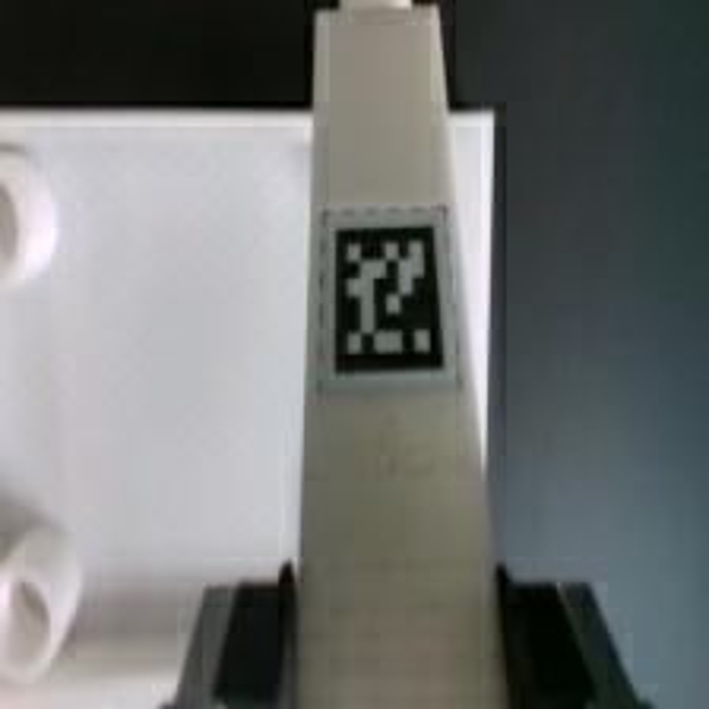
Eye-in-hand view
1. Please report the distance between the lens and pixel x=80, y=204.
The camera sees pixel x=80, y=204 at a depth of 23 centimetres.
2. In this picture, how far from the camera is pixel x=68, y=520?
Measured from the camera, pixel x=68, y=520 is 24 centimetres away.
3. Along the viewing direction, how far away is pixel x=561, y=39?
The distance from the camera to pixel x=561, y=39 is 24 centimetres.
